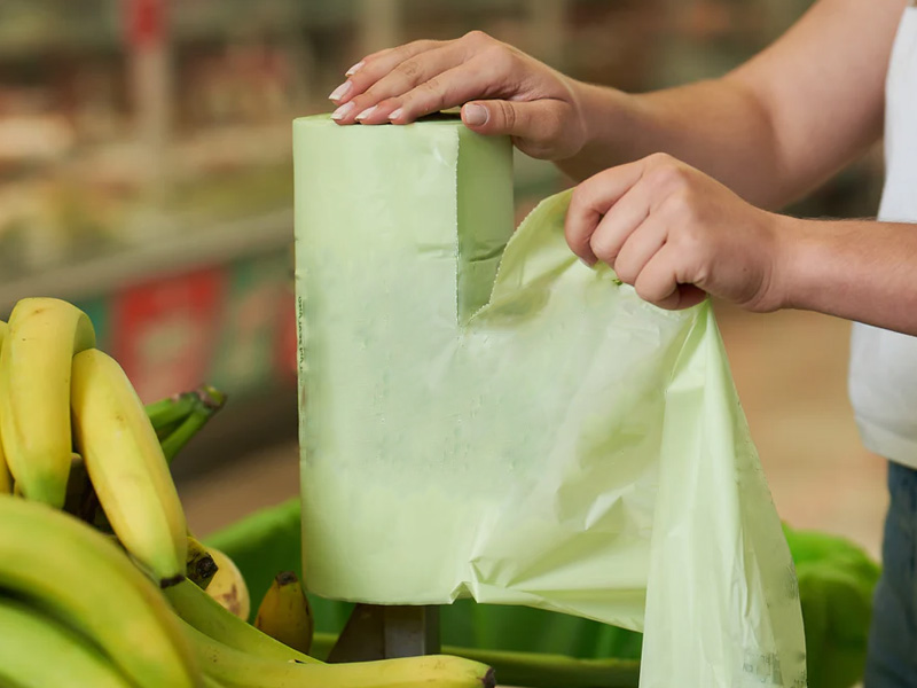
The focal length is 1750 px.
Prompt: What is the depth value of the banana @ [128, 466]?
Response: ~1.131 m

